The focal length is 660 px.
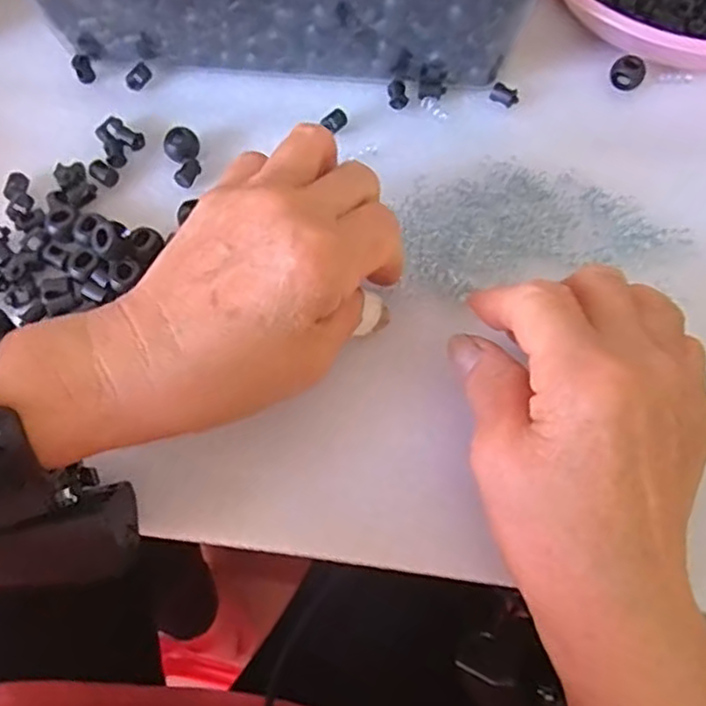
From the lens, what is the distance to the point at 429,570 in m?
0.257

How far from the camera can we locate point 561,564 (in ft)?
0.656

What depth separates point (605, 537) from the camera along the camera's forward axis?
196 mm

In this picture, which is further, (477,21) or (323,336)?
(477,21)

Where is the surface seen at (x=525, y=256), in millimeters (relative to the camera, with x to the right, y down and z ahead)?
(81, -46, 311)

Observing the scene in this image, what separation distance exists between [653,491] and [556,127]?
0.725ft

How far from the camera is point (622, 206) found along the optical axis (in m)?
0.319

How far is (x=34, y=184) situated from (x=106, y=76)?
0.083 metres

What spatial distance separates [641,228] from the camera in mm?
315

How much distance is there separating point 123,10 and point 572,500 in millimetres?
318

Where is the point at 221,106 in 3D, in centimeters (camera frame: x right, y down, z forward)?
(-7.2, -13.4, 35.9)

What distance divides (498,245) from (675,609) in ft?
0.567

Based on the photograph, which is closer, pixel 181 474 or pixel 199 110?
pixel 181 474

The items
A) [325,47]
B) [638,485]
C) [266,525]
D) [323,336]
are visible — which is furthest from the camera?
[325,47]

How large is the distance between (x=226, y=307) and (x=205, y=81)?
0.682 ft

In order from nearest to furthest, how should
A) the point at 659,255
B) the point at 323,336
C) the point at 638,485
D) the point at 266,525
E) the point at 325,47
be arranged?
the point at 638,485, the point at 323,336, the point at 266,525, the point at 659,255, the point at 325,47

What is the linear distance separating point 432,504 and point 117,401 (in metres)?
0.128

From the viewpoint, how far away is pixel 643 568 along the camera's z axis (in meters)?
0.198

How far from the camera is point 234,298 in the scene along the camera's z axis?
0.719 ft

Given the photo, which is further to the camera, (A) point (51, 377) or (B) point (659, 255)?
(B) point (659, 255)

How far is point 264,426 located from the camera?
28.0 centimetres

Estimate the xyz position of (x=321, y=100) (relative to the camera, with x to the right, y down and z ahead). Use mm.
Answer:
(-18, -139, 362)

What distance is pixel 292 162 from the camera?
255mm
